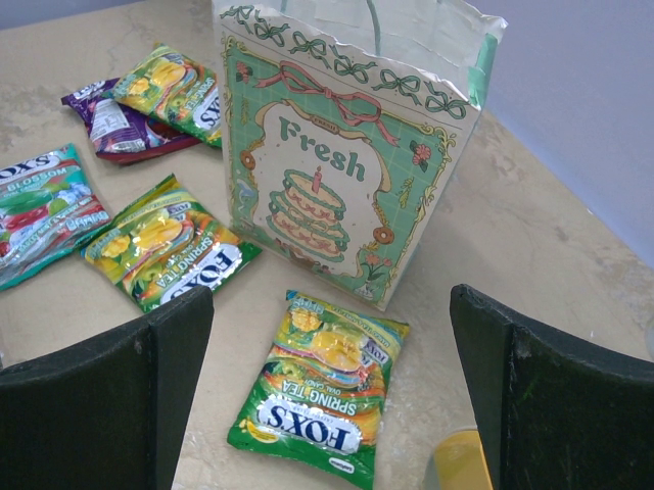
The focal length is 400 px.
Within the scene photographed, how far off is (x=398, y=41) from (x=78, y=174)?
15.48 inches

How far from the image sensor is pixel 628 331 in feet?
1.54

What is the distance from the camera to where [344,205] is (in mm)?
350

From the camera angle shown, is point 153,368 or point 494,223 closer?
point 153,368

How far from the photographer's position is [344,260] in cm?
39.8

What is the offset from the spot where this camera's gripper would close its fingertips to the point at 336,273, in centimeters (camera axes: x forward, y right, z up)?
(27.0, 0.4, -0.8)

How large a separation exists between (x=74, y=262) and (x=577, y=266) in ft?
1.98

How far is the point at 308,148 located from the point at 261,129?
0.05 meters

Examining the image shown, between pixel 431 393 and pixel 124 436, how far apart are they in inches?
14.67

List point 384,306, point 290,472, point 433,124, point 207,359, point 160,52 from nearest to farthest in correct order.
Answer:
point 433,124 → point 290,472 → point 207,359 → point 384,306 → point 160,52

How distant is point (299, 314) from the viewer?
0.41 meters

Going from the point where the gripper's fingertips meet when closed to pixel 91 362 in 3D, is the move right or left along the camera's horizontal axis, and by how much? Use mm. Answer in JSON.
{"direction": "left", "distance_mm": 47}

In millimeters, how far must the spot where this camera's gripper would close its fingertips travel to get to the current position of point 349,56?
180

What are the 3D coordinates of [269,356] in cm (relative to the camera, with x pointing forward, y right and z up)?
(39.3, -6.3, -10.4)

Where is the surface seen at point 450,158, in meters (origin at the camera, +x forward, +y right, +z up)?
(0.274, 0.079, 0.063)

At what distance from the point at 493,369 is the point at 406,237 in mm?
239

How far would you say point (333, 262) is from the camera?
16.13 inches

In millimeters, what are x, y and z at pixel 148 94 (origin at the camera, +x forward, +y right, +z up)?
(508, -237, 199)

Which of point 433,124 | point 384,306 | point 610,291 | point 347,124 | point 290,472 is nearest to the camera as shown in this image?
point 433,124

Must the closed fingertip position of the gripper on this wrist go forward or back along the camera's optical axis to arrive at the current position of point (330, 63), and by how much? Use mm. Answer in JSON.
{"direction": "forward", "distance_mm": 120}

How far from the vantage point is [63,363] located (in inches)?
3.06

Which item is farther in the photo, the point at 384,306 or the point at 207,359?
the point at 384,306

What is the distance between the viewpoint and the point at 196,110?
0.52 m

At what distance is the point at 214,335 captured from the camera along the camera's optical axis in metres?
0.42

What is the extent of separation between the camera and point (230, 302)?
17.24 inches

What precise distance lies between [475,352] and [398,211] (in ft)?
0.70

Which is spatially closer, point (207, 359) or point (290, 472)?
point (290, 472)
